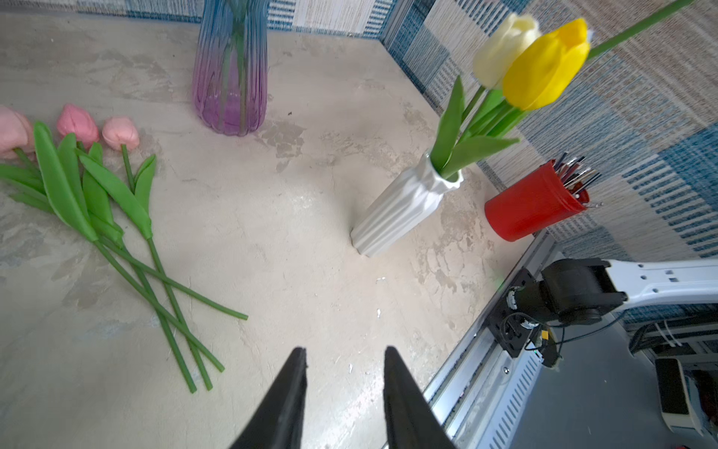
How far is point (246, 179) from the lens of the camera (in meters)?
0.377

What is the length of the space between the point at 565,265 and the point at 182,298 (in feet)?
1.761

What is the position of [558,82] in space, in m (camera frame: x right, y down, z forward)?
(0.121, -0.072, 0.144)

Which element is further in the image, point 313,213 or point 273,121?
point 273,121

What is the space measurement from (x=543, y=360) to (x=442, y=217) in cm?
30.0

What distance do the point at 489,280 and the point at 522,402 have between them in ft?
0.607

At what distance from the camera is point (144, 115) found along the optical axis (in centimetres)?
35.7

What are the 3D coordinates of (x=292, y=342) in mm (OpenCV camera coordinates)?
(-66, 140, 300)

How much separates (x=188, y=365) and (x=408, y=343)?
27.1 centimetres

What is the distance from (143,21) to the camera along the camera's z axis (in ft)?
1.438

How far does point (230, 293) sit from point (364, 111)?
461 millimetres

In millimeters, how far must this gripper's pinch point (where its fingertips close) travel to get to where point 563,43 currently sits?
183

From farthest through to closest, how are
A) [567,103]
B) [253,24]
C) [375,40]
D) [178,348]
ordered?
[375,40], [567,103], [253,24], [178,348]

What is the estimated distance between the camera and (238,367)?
0.268 m

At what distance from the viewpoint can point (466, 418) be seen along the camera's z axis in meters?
0.344

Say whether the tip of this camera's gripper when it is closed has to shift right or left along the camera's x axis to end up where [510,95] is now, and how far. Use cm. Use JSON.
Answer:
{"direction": "right", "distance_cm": 10.7}

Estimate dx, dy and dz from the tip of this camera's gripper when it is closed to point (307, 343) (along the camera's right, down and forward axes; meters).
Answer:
(-0.048, 0.094, 0.212)

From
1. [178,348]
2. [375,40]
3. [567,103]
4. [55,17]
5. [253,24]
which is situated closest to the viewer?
[178,348]

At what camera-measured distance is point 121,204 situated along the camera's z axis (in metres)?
0.279

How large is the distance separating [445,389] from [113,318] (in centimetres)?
40.6

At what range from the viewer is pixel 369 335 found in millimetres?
343

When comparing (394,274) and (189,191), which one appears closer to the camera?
(189,191)

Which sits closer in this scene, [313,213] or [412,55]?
[313,213]

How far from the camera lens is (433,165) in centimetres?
26.3

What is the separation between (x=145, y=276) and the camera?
27.2 cm

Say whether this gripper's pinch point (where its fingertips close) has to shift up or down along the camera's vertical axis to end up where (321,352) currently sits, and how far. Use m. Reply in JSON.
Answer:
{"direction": "down", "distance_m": 0.104}

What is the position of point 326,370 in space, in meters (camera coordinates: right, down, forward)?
(-0.025, 0.172, 0.301)
